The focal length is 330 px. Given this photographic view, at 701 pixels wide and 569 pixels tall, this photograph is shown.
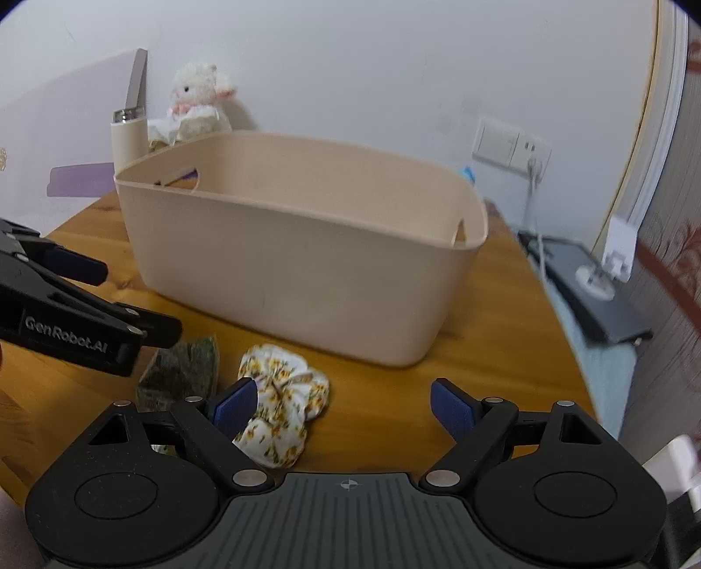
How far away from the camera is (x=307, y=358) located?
254 millimetres

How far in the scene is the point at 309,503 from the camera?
0.051 meters

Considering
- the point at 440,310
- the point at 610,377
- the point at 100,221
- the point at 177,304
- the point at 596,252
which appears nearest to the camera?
the point at 440,310

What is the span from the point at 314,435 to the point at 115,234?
387mm

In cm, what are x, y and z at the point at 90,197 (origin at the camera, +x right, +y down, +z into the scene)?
(-70.6, -30.0, 64.1)

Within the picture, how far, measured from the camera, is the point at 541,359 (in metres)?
0.293

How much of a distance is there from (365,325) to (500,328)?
0.181m

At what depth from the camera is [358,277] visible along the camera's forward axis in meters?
0.193

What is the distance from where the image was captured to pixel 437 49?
48.6 centimetres

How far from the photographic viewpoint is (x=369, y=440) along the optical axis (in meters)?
0.208

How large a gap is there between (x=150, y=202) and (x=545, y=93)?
29.22 inches

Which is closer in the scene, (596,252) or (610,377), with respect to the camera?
(610,377)

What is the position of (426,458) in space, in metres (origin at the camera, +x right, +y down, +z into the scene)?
(0.052, 0.103, 0.201)

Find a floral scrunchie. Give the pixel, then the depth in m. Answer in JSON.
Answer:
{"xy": [281, 407], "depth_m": 0.195}

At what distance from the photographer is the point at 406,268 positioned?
18.3cm

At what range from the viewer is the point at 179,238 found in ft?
0.694

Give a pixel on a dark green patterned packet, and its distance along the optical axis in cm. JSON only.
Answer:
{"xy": [184, 372], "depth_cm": 19.6}

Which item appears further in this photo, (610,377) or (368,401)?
(610,377)

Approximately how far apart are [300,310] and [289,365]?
39mm
